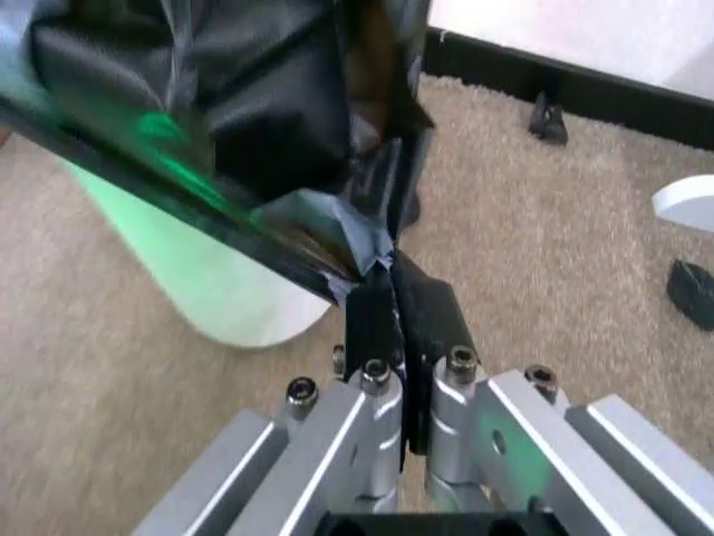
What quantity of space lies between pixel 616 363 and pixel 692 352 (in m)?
0.089

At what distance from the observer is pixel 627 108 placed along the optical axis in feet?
1.604

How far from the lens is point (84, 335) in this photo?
0.348m

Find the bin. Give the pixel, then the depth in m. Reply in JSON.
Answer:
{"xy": [213, 286], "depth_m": 0.266}

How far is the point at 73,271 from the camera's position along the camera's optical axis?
37.2cm

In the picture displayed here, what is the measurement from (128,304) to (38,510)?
0.470ft

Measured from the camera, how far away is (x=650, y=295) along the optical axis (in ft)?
1.327

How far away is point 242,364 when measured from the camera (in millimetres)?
346

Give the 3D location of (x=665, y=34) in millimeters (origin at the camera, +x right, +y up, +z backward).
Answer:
(374, 211, -427)

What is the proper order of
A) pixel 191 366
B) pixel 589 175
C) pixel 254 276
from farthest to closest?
pixel 589 175, pixel 191 366, pixel 254 276

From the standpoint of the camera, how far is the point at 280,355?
1.154 ft

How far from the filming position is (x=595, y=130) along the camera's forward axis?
0.502 metres

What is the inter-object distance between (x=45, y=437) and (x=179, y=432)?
114 millimetres

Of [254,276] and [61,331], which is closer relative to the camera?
[254,276]

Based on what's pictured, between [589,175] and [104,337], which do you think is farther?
[589,175]

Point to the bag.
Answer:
(256,112)

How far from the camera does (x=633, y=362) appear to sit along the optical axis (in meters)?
0.371

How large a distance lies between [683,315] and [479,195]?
24.3 cm

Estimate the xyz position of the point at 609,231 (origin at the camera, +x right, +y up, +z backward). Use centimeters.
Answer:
(31.4, 3.5, -43.7)
